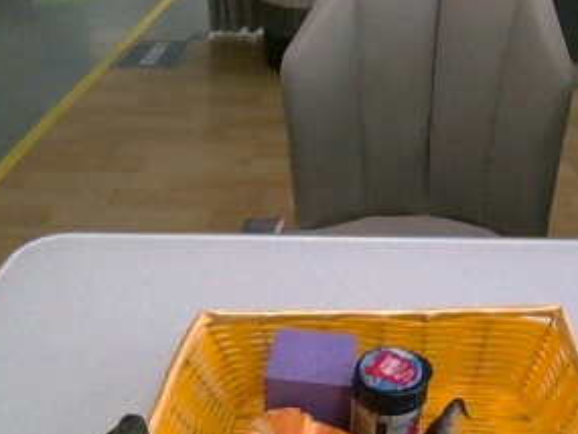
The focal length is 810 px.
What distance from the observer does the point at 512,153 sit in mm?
1258

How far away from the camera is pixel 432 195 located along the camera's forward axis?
1.41 meters

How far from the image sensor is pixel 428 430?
51.3 centimetres

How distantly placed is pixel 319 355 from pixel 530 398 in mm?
161

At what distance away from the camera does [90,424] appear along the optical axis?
1.997ft

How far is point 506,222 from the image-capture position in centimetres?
131.3

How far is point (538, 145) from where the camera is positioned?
1.21 m

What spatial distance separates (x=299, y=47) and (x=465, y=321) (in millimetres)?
783

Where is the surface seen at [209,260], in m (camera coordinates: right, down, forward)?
(-0.076, 0.044, 0.822)

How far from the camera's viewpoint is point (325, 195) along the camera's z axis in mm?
1390

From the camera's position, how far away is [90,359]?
687mm

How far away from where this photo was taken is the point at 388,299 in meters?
0.74

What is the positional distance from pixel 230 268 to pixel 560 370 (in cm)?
36.6

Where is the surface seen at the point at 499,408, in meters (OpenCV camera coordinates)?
(0.153, 0.139, 0.566)

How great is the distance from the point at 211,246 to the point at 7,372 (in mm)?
243

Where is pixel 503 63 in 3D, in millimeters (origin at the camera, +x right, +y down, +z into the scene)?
(333, -237, 1241)
